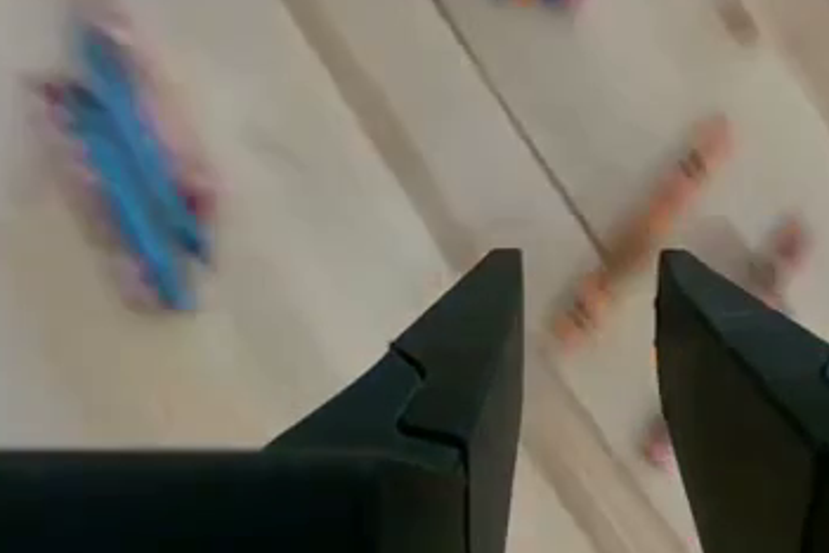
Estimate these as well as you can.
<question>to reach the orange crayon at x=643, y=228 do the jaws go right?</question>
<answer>yep</answer>
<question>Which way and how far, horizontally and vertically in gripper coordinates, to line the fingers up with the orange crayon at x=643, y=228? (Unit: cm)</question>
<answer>right by 2.7cm and down by 5.5cm</answer>
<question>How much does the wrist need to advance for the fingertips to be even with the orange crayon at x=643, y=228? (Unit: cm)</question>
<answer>14.0cm</answer>
